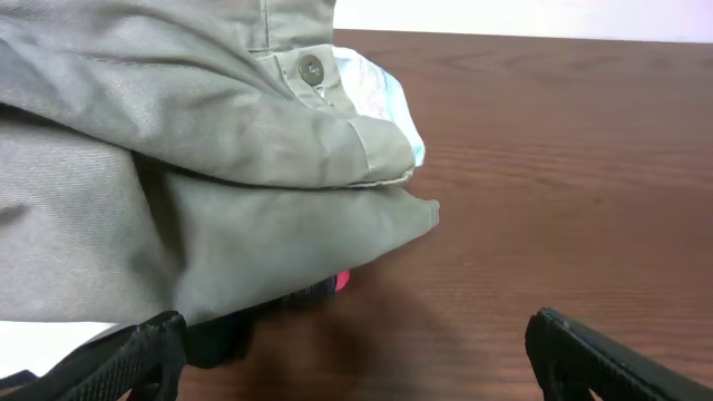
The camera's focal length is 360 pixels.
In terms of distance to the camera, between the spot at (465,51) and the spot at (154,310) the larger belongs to the spot at (465,51).
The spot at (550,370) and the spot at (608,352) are 2.1 centimetres apart.
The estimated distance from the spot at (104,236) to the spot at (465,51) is 54.7 centimetres.
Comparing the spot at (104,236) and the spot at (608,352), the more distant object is the spot at (104,236).
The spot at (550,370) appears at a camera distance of 8.6 centimetres.
